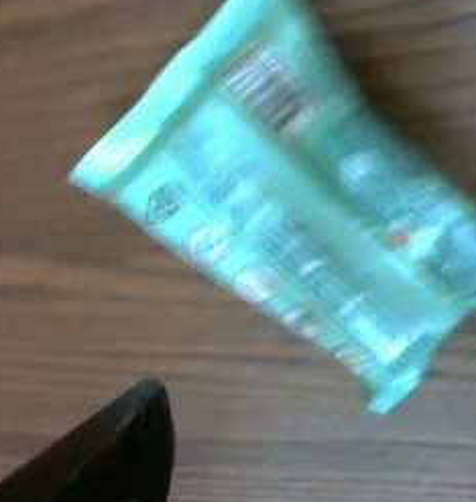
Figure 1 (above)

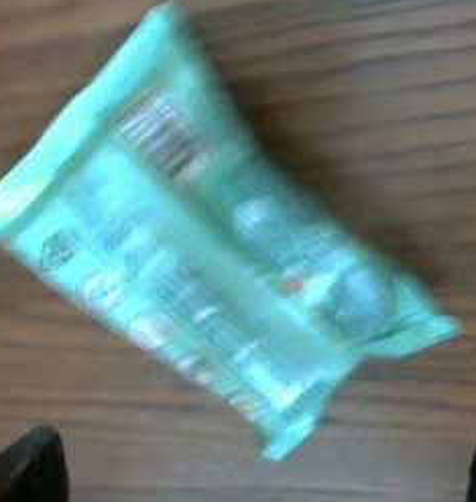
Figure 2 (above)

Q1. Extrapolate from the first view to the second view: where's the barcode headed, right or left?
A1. left

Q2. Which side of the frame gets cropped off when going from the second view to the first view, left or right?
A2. right

